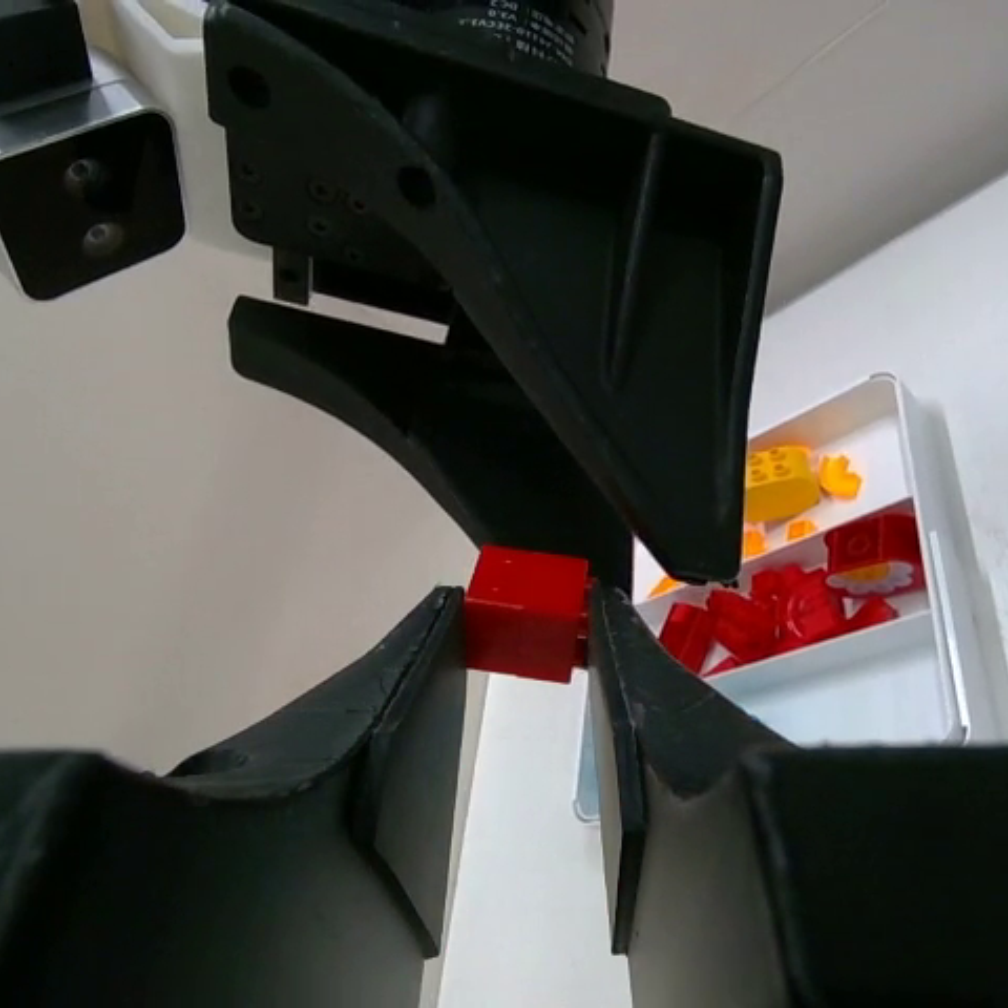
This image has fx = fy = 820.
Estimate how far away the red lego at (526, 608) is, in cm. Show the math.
Real span ~ 2.1 cm
Edge pixels: (517, 674), (535, 552)
Apparent span = sqrt((535 - 517)**2 + (674 - 552)**2) = 123 px
Distance = focal length * real span / apparent span = 820 * 2.1 / 123 = 14.0 cm
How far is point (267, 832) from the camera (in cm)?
4.9
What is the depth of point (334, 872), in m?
0.062
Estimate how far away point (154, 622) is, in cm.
57.2
